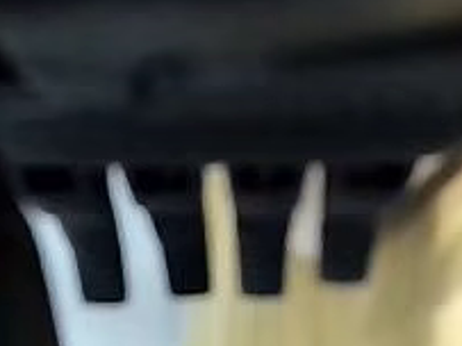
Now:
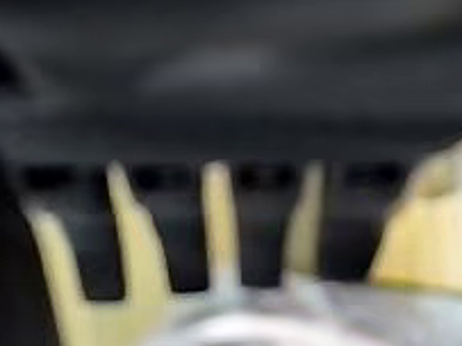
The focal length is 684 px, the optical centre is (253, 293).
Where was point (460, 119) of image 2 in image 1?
on the gripper
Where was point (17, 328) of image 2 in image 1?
on the gripper
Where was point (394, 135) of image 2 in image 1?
on the gripper
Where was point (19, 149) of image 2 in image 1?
on the gripper
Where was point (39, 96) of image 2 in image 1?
on the gripper
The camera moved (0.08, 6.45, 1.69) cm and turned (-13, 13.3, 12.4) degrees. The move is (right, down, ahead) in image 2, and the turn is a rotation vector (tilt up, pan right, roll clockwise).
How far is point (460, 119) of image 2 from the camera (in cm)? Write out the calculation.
Same point in image 1: it moves with the camera, so can't triangulate
Depth by eye ≈ 6.7 cm
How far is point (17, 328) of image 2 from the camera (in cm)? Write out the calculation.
Same point in image 1: it moves with the camera, so can't triangulate
Depth by eye ≈ 7.4 cm
